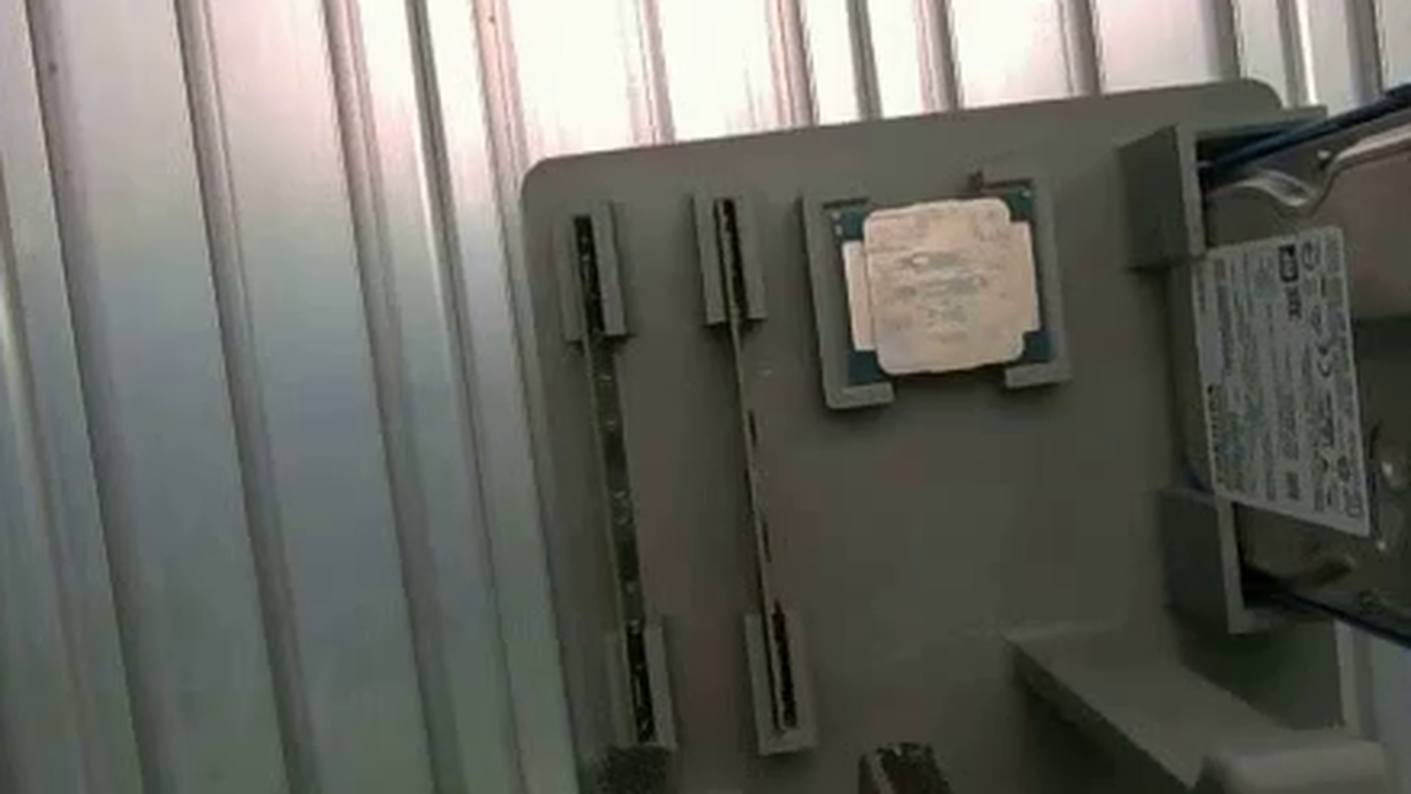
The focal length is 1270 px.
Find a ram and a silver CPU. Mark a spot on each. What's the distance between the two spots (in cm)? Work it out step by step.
Ram: at (615, 483), depth ≈ 32.9 cm
Silver CPU: at (949, 287), depth ≈ 32.7 cm
Difference across the image ≈ 10.0 cm
Depth difference = 32.9 - 32.7 = 0.2 cm
Distance = √(difference across the image² + depth difference²) = √(10.0² + 0.2²) = 10.0 cm
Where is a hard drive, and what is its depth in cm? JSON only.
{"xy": [1393, 419], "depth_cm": 23.6}
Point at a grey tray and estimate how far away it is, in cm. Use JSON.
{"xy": [975, 580], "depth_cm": 34.3}
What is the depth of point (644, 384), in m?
0.34
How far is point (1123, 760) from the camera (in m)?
0.27
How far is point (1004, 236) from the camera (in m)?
0.33
